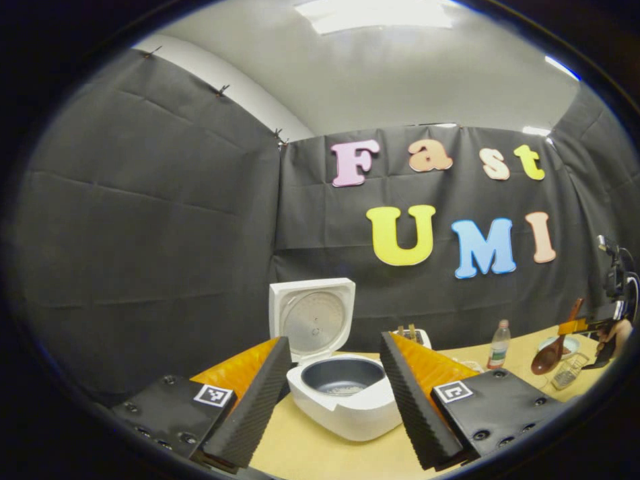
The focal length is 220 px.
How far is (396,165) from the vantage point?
1.117 metres

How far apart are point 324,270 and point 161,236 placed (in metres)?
0.804

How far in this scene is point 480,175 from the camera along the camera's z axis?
0.918m

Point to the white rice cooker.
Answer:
[344, 409]

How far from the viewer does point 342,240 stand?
1118 millimetres

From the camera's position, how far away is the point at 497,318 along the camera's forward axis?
29.04 inches

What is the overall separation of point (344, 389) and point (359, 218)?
2.962ft

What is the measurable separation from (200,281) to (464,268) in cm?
122.7

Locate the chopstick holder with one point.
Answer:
(567, 379)

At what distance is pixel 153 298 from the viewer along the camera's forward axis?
0.583 metres

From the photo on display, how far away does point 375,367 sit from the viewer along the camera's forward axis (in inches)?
19.62

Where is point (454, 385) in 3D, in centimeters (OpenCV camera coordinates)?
(5.9, 7.4, 6.0)

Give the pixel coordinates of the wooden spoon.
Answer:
(550,359)

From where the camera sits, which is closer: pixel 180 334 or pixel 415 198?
pixel 180 334

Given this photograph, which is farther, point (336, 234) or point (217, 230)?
point (336, 234)

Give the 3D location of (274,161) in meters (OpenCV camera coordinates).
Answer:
(-0.322, -0.626, 1.393)

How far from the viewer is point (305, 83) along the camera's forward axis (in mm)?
2122

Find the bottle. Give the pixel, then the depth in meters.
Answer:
[498, 345], 0.417 meters

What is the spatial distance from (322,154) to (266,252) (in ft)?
2.625

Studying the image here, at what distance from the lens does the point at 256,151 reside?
123.8 cm

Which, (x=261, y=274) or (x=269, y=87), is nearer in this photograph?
(x=261, y=274)
